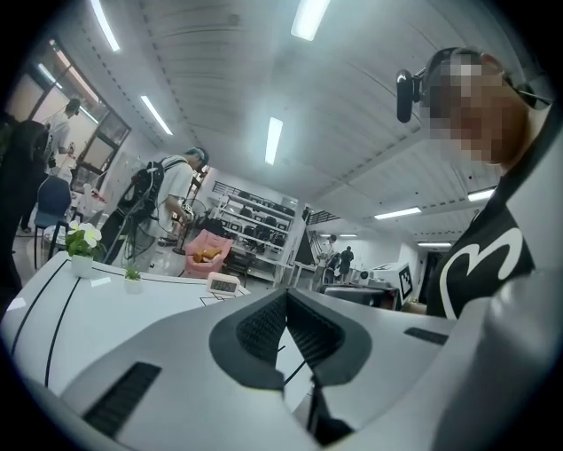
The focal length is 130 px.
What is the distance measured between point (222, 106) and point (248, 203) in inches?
91.57

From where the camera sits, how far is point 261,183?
4.439 meters

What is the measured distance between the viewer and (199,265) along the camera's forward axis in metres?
1.777

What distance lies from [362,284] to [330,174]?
3058mm

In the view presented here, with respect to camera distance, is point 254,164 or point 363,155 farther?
point 254,164

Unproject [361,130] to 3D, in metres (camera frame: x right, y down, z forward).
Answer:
(1.149, -1.386, 1.525)

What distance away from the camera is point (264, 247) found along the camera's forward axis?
12.026ft

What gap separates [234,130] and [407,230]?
6.039 m

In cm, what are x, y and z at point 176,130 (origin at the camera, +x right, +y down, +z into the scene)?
(-274.3, -248.8, 254.7)

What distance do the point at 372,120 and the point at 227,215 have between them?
365.6 centimetres

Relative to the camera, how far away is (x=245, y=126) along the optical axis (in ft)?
7.145

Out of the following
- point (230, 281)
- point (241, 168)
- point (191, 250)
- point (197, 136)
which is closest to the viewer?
point (230, 281)

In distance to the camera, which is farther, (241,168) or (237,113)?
(241,168)

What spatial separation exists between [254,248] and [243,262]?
75.2 cm

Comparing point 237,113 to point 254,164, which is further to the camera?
point 254,164

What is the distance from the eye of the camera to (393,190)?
2.368 m

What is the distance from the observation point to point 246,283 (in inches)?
113.47

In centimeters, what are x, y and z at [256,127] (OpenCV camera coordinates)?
(-46.5, -181.3, 214.1)

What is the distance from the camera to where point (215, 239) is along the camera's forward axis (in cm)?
239.0

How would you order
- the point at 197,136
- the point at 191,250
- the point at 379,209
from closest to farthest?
the point at 191,250, the point at 197,136, the point at 379,209

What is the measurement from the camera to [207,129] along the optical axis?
2.422m

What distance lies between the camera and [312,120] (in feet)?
5.541

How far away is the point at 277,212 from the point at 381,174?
2611 millimetres
